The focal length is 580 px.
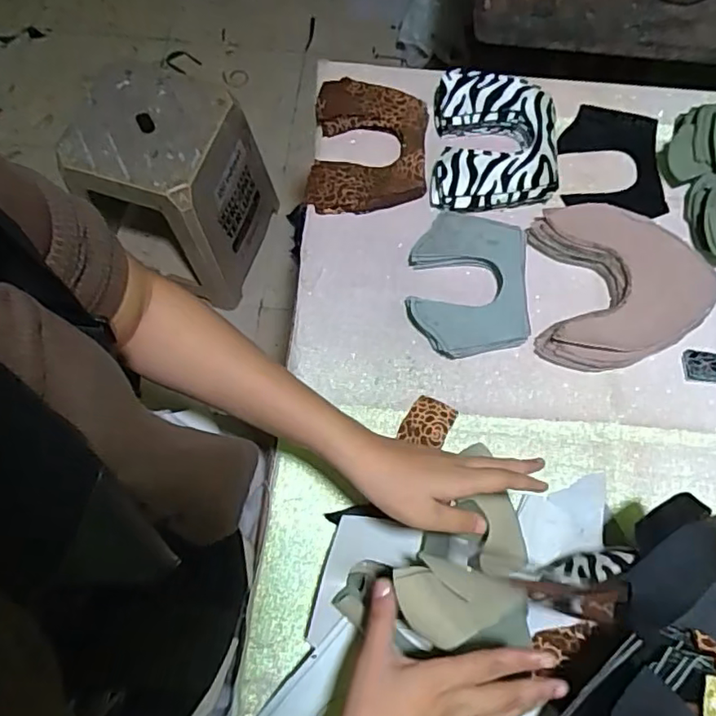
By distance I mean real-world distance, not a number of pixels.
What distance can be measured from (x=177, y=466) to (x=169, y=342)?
11.7 centimetres

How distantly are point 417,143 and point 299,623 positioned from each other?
0.519 metres

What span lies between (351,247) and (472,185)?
0.146 m

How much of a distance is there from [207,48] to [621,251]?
1.404 metres

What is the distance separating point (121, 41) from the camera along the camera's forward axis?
5.450 feet

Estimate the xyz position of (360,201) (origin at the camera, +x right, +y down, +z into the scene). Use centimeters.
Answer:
(0.3, -17.4, 65.1)

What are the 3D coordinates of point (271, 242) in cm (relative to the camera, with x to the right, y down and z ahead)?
(-21.0, -28.0, 141.3)

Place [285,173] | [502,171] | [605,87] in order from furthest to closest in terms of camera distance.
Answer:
[285,173] → [605,87] → [502,171]

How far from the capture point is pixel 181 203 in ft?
3.488

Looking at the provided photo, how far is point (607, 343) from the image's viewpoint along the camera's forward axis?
572 millimetres

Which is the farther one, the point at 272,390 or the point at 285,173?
the point at 285,173

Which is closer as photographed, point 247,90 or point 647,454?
point 647,454

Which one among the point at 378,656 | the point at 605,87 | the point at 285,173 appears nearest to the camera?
the point at 378,656

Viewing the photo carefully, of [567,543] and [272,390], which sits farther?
[567,543]

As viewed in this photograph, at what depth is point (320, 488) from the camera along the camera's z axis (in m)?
0.557

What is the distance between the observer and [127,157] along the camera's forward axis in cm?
108.5

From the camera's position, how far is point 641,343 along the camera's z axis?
1.882ft

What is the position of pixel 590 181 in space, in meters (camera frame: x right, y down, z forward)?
(0.265, -0.201, 0.665)

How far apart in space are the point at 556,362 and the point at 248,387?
33.4cm

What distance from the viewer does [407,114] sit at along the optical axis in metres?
0.678

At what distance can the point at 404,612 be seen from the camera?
1.333 feet

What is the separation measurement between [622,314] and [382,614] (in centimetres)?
37.4

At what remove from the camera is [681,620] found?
0.394 metres
